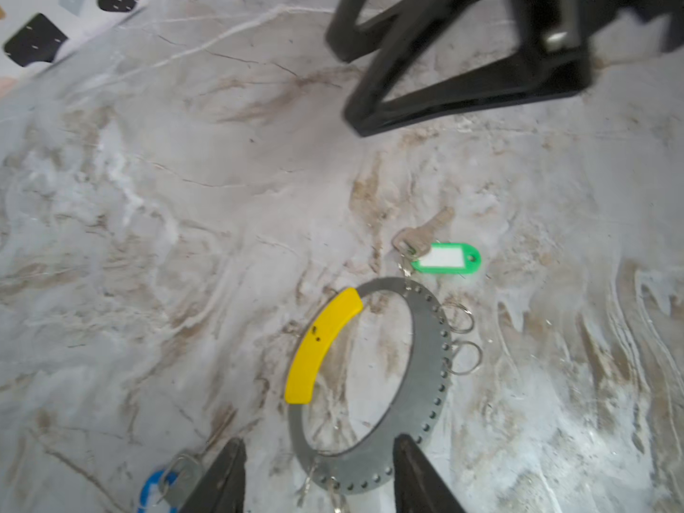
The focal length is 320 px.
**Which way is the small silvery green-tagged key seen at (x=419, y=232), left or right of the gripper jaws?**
Right, judging by the image.

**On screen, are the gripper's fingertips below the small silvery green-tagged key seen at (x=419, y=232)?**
Yes.

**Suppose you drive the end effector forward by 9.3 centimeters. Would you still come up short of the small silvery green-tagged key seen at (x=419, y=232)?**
Yes.

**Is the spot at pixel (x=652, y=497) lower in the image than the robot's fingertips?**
Yes.

